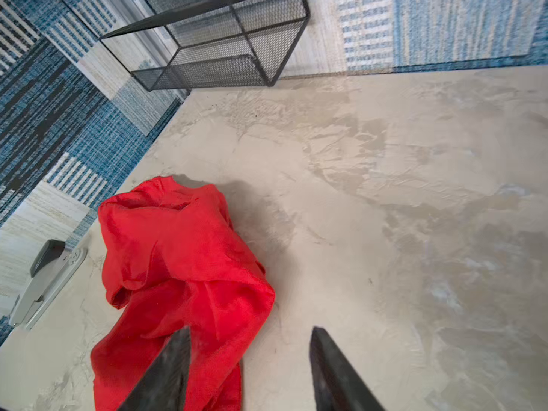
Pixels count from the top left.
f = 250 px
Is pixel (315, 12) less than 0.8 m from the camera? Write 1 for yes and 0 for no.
1
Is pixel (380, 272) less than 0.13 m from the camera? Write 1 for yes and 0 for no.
0
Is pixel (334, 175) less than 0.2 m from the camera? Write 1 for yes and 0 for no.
0
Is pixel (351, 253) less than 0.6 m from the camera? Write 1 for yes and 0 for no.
1
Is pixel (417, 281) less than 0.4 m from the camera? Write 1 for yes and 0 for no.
1
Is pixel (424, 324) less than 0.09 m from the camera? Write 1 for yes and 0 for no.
0
